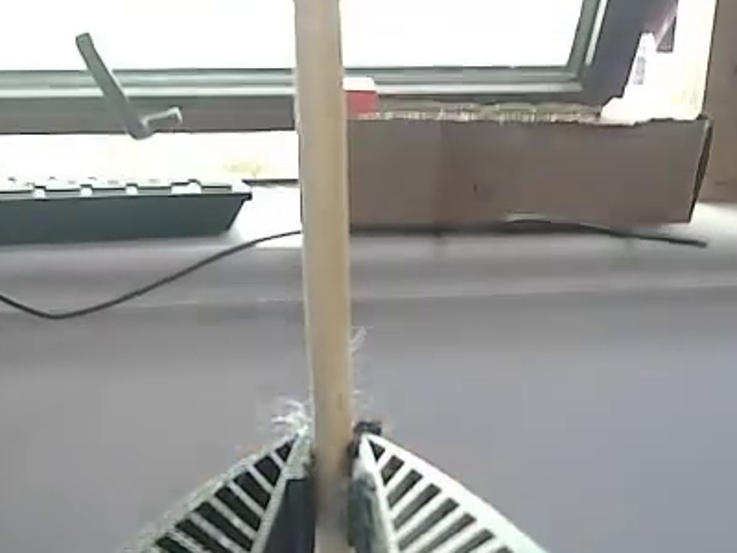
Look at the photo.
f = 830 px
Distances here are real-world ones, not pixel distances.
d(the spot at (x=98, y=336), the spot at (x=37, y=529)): 112mm
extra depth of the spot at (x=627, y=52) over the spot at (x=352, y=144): 352mm
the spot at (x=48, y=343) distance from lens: 387mm
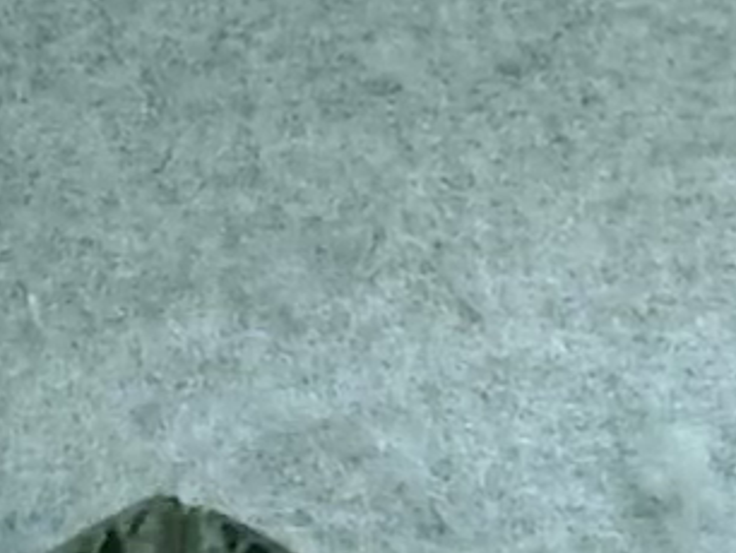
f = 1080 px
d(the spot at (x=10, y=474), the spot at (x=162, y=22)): 107mm
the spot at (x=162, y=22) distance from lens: 240mm
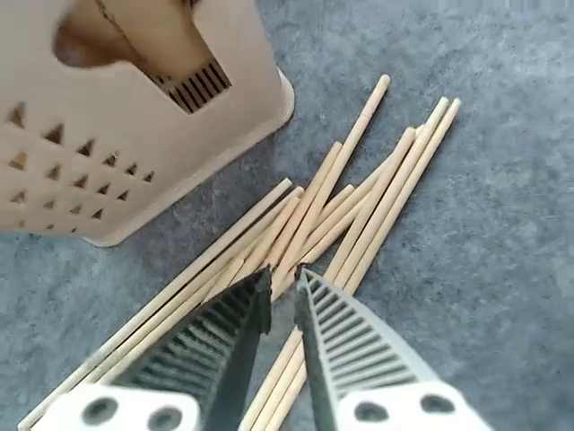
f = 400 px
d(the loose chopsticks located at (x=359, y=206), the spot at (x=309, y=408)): 99mm
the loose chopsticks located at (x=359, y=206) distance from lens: 200mm
